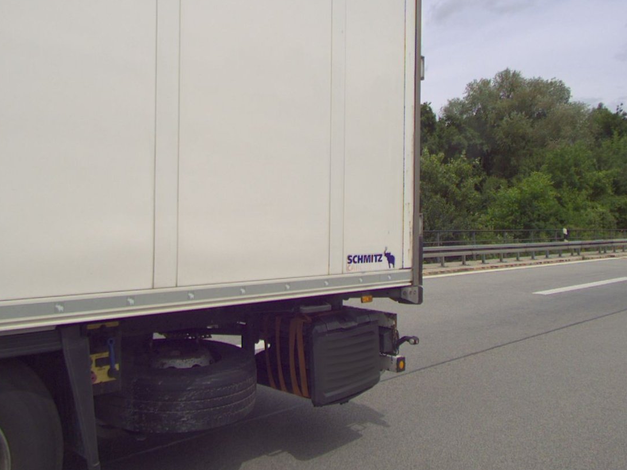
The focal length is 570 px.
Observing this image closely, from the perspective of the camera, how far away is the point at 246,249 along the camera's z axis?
116 inches

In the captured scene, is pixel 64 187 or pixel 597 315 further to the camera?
pixel 597 315

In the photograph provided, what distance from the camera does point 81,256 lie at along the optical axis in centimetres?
228

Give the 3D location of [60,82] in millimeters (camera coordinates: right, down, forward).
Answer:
(-1028, -598, 2197)

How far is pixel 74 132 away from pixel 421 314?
7.71 metres

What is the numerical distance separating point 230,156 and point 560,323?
7289 millimetres

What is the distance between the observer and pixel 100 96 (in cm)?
233

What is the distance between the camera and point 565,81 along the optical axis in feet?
216

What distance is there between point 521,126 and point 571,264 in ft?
149

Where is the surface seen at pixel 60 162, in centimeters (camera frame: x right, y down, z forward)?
(-102, -28, 219)

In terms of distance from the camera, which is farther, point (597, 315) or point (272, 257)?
point (597, 315)

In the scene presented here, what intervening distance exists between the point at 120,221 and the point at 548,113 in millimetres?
70774

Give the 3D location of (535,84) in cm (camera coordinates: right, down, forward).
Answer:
(2349, -1557, 6432)

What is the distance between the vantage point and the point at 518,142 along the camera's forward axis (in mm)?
62918

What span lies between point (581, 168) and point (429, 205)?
13437 mm

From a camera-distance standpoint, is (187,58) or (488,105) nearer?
(187,58)

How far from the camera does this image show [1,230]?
6.67 ft

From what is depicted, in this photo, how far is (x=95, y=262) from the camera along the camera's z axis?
91.4 inches

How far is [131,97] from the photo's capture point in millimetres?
2441

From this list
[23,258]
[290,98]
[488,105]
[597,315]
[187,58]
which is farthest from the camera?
[488,105]

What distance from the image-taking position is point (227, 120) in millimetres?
2850

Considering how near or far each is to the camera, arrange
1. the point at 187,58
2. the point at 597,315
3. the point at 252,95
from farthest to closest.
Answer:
the point at 597,315
the point at 252,95
the point at 187,58

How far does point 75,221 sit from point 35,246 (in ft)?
0.65
